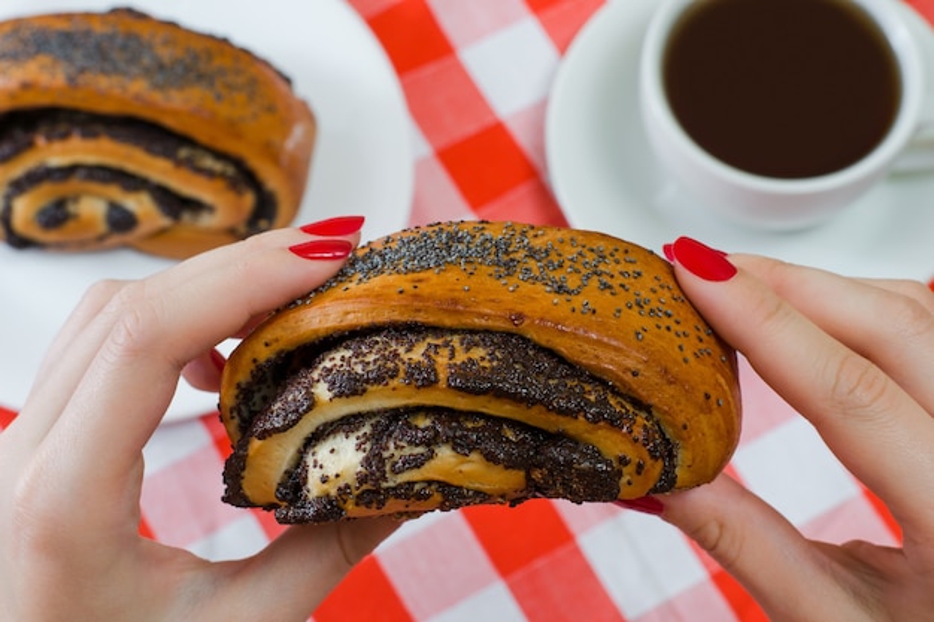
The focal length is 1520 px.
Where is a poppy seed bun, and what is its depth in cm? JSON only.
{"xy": [479, 379], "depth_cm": 31.2}
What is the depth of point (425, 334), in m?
0.32
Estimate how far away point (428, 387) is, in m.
0.31
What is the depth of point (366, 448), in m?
0.32
